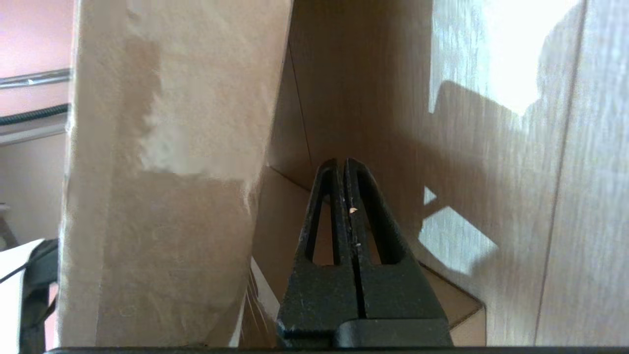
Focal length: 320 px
How far back from the lens is pixel (66, 21) (cm)? Round it.
102 cm
